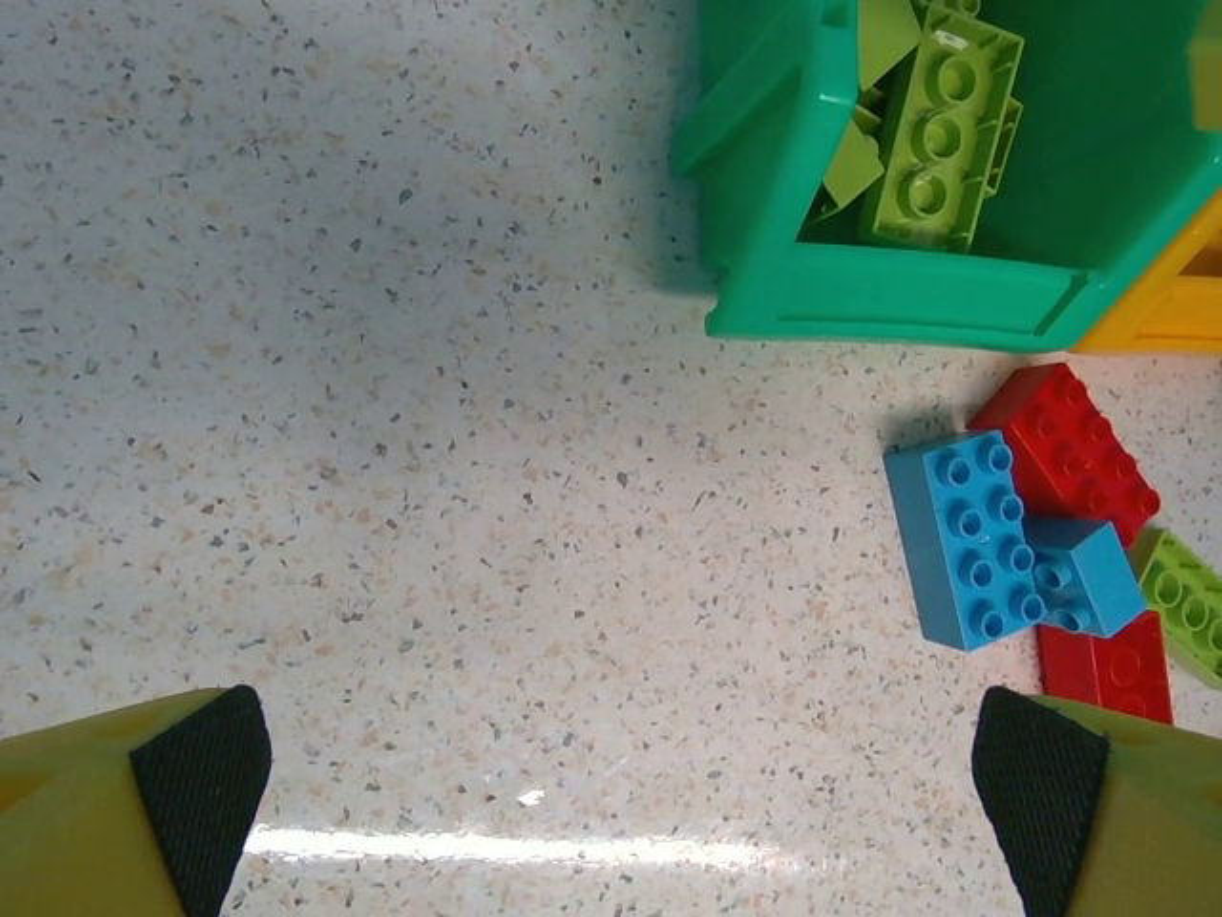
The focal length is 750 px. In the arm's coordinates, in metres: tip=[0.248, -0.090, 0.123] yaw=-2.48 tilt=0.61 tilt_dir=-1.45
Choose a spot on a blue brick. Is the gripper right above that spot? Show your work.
Blue brick: at (969, 554)
Going straight down, the gripper lands at: (481, 599)
Error right in the image ≈ 0.146 m
Error up in the image ≈ 0.010 m
Image right, in the arm's axes = (cos(yaw), sin(yaw)) = (cos(-2.48), sin(-2.48)) = (-0.789, -0.614)
Image up, in the arm's axes = (-sin(yaw), cos(yaw)) = (0.614, -0.789)
Move = error right × image right + error up × image up = 0.146 × (-0.789, -0.614) + 0.010 × (0.614, -0.789) = (-0.109, -0.098) m
New position = tip + move = (0.248, -0.090) + (-0.109, -0.098) = (0.139, -0.188) m
Length of the move = √((-0.109)² + (-0.098)²) = 0.147 m
Lined up (within 0.02 m)? 0.147 ≥ 0.02, so no
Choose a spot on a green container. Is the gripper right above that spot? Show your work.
Green container: at (1110, 167)
Going straight down, the gripper lands at: (481, 599)
Error right in the image ≈ 0.163 m
Error up in the image ≈ 0.118 m
Image right, in the arm's axes = (cos(yaw), sin(yaw)) = (cos(-2.48), sin(-2.48)) = (-0.789, -0.614)
Image up, in the arm's axes = (-sin(yaw), cos(yaw)) = (0.614, -0.789)
Move = error right × image right + error up × image up = 0.163 × (-0.789, -0.614) + 0.118 × (0.614, -0.789) = (-0.056, -0.193) m
New position = tip + move = (0.248, -0.090) + (-0.056, -0.193) = (0.192, -0.283) m
Length of the move = √((-0.056)² + (-0.193)²) = 0.201 m
Lined up (within 0.02 m)? 0.201 ≥ 0.02, so no
